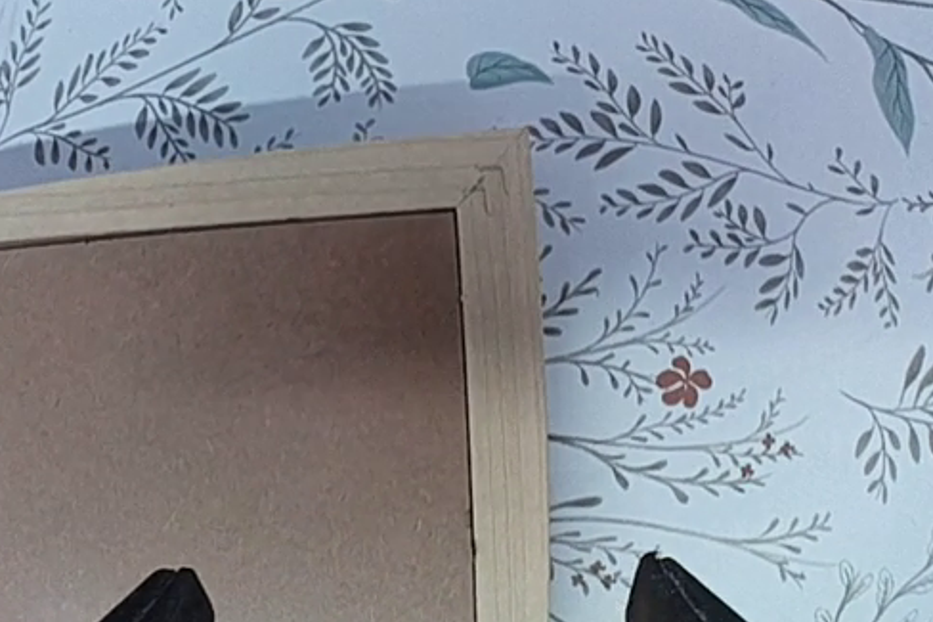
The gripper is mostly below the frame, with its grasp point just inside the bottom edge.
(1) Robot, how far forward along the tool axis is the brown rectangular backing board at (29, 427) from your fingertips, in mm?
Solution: approximately 68 mm
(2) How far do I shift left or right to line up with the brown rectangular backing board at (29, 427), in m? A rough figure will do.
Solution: left 0.11 m
